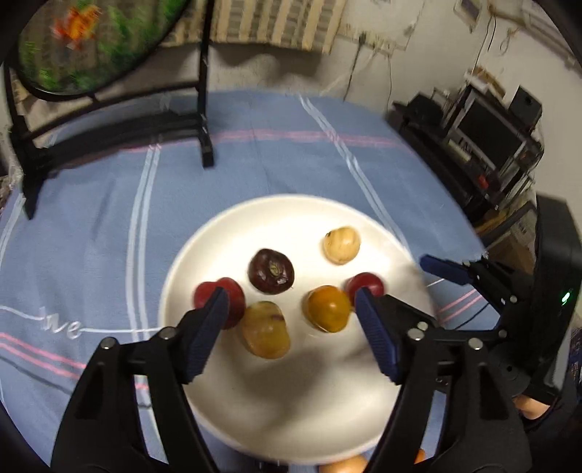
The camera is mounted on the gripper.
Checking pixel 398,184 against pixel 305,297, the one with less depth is pixel 305,297.
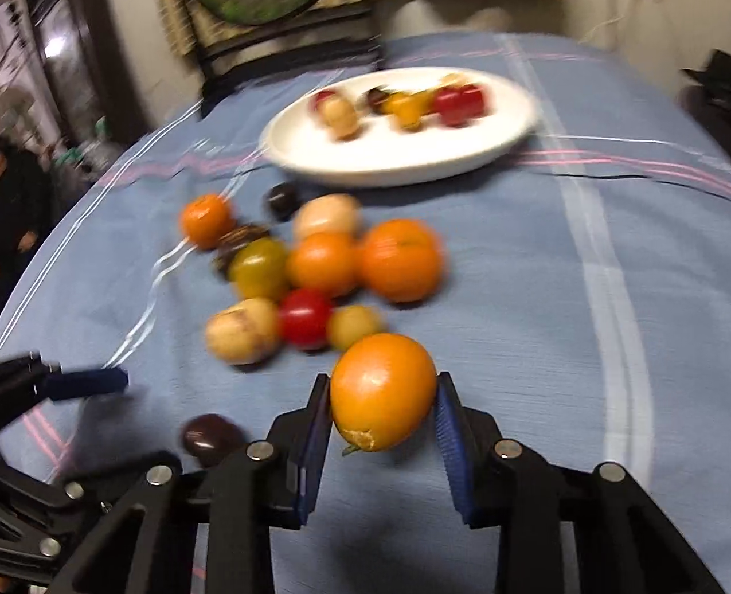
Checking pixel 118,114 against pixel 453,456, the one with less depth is pixel 453,456.
